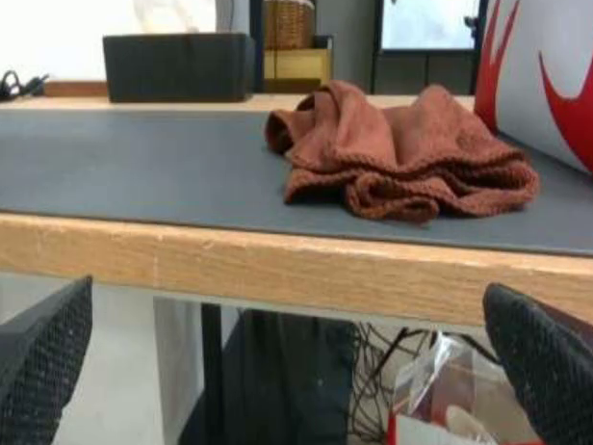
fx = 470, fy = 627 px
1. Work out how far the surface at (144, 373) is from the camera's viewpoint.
Approx. 106.2cm.
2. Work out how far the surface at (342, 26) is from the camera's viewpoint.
Approx. 272.9cm.
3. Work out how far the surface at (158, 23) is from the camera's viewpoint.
Approx. 74.5cm.
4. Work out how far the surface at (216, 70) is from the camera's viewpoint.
Approx. 74.4cm.
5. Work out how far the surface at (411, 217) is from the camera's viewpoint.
Approx. 22.2cm.
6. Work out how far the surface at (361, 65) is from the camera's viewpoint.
Approx. 276.7cm.
